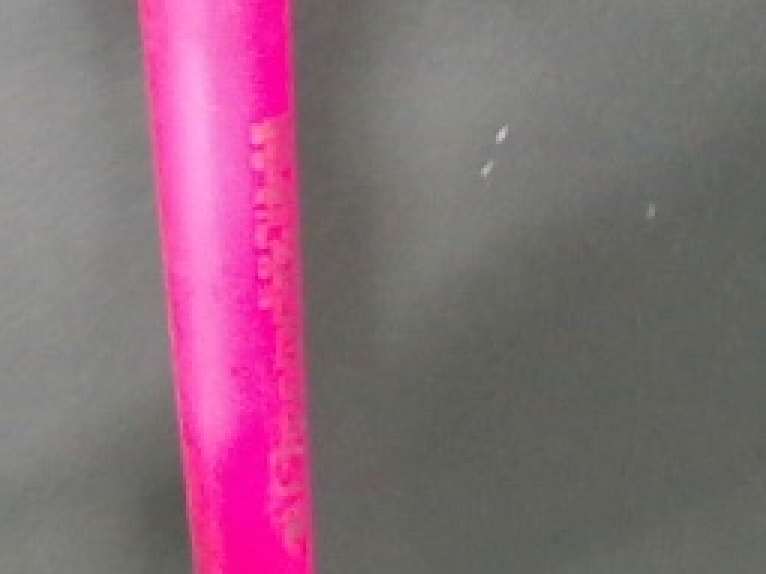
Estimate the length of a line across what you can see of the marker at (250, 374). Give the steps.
True size ≈ 1.5 cm
Edge pixels: (176, 379), (305, 371)
Apparent size = √((305 − 176)² + (379 − 371)²) = 129 px
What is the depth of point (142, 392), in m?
0.168
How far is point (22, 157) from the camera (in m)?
0.153
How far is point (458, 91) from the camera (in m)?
0.152
